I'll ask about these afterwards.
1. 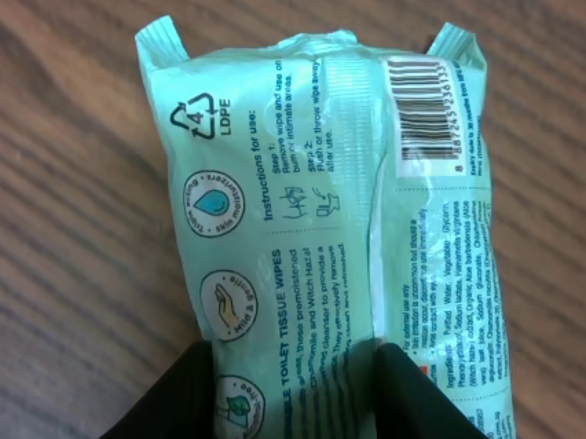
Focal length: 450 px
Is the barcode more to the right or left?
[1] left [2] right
[2]
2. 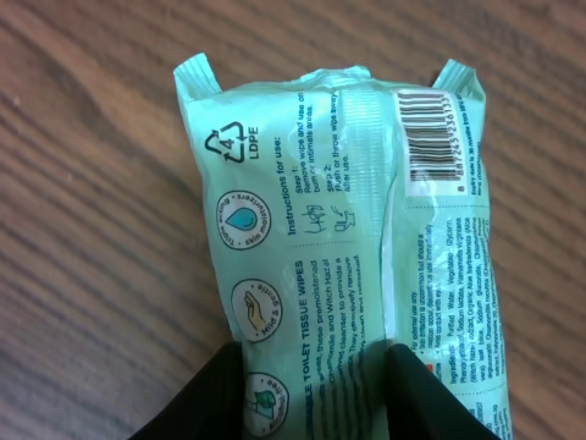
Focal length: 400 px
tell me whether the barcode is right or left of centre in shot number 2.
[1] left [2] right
[2]
